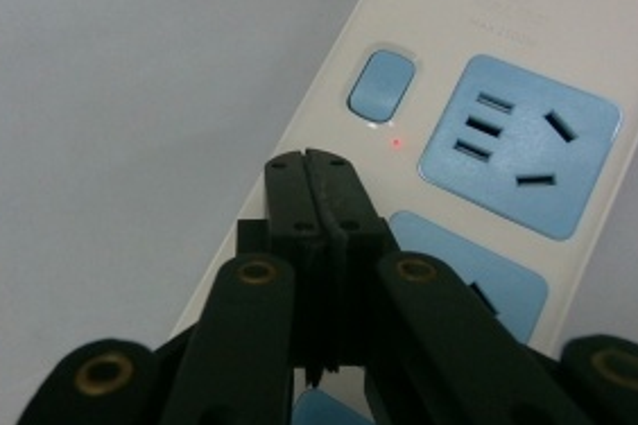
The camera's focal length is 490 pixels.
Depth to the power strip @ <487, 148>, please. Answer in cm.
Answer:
10.8 cm
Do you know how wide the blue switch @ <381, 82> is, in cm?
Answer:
1.1 cm
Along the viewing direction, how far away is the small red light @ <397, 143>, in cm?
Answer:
11.2 cm
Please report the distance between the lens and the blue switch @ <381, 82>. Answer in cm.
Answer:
11.7 cm
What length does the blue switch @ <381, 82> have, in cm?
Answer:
1.8 cm
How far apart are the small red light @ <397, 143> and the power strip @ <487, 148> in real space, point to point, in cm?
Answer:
1.9 cm
